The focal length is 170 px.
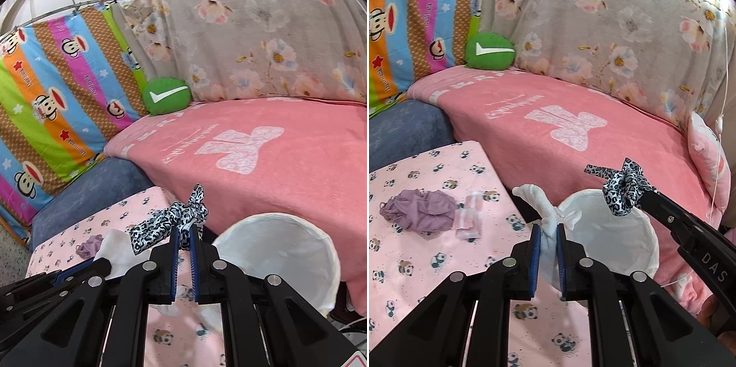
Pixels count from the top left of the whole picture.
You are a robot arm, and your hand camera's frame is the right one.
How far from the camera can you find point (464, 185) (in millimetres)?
338

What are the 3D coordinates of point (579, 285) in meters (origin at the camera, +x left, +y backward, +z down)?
(-0.012, -0.066, 0.045)

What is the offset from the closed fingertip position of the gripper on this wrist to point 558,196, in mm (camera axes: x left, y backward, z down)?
(-17, -349, -2)

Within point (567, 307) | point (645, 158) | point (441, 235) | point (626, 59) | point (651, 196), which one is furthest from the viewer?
point (626, 59)

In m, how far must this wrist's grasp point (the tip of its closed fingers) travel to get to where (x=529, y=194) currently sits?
0.034

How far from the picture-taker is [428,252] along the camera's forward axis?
0.223m

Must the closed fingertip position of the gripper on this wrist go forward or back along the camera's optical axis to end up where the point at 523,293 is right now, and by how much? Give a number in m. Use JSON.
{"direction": "back", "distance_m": 0.066}

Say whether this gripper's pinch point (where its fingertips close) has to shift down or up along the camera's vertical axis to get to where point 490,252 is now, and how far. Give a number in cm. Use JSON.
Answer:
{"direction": "down", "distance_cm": 7.7}

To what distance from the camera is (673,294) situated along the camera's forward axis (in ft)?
1.208

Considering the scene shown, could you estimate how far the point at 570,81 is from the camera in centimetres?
91.5

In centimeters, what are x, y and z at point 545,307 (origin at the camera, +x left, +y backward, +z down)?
(1.1, -21.4, 18.6)

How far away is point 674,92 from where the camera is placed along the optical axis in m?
0.643

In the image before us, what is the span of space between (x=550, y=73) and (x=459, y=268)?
1.120 meters

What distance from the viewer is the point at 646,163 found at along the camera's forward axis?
0.468 meters

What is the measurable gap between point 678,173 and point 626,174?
1.628 feet

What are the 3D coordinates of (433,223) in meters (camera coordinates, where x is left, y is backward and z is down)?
(0.196, -0.234, 0.067)

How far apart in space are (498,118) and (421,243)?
393 mm

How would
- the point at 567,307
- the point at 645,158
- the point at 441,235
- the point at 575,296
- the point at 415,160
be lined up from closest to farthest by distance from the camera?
the point at 575,296
the point at 567,307
the point at 441,235
the point at 415,160
the point at 645,158

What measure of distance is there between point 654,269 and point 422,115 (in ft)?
2.959

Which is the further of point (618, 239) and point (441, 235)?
point (618, 239)

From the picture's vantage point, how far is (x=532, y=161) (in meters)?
0.467

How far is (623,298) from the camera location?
0.206 ft

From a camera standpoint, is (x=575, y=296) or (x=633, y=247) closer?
(x=575, y=296)

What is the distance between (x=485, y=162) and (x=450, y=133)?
0.433 m

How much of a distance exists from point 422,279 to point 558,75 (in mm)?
1133

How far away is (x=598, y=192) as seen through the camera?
38.5 centimetres

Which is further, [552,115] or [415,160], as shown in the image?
[552,115]
